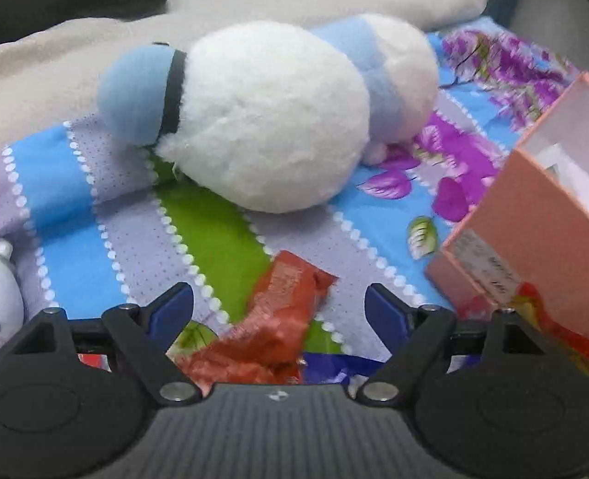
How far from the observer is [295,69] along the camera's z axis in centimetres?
17.7

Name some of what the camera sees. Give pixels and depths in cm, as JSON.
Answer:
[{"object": "crumpled red packet", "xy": [276, 316], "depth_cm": 15.7}, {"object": "open pink box", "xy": [557, 242], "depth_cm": 13.5}]

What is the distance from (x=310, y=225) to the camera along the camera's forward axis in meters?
0.24

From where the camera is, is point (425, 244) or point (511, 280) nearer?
point (511, 280)

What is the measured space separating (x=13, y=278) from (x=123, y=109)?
12.7cm

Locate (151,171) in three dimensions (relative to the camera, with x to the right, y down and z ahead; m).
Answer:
(-0.100, -0.047, 0.223)

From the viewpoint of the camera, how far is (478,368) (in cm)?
6.6

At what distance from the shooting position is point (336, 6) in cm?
34.3

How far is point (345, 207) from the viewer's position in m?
0.25

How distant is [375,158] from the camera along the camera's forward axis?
0.27 meters

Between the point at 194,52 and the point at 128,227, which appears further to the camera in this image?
the point at 128,227

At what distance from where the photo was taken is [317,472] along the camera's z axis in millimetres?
45

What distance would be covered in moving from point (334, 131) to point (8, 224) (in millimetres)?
214

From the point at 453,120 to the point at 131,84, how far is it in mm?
321

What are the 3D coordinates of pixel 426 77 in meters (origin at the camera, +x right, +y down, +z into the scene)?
(0.104, -0.123, 0.233)

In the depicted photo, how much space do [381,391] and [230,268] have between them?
15.7cm

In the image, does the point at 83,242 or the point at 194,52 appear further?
the point at 83,242

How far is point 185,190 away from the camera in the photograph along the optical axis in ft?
0.77
